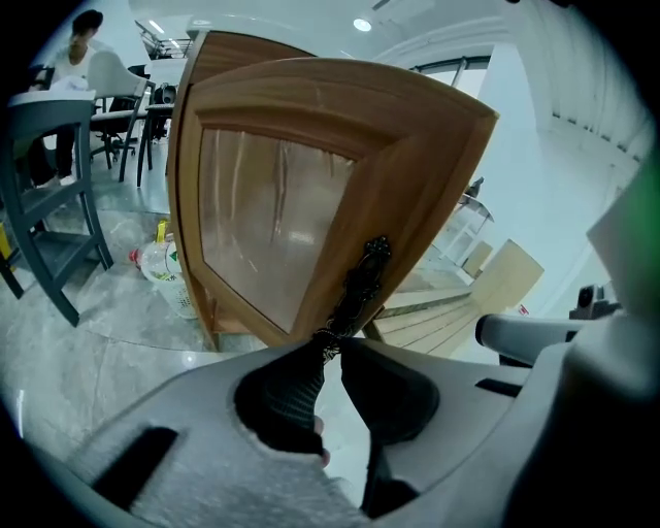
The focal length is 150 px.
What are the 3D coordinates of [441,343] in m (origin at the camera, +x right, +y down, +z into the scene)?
(0.658, 0.501, 0.730)

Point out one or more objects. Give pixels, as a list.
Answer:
- dark ornate handle [361,282]

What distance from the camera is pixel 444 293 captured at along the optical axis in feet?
3.583

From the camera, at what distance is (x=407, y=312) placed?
2.743ft

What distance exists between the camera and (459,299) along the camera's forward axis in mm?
1301

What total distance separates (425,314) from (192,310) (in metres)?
1.229

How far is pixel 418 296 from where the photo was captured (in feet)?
2.835

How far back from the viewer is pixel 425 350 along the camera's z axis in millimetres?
660

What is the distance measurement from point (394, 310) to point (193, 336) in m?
0.879

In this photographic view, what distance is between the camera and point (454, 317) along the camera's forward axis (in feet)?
3.331

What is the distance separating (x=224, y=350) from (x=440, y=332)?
1149 mm

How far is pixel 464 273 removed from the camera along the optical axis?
5.668ft

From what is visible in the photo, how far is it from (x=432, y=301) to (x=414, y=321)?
247mm

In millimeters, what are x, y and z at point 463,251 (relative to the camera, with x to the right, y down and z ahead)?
(1770, -108, 1686)

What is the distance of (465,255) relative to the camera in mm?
1697
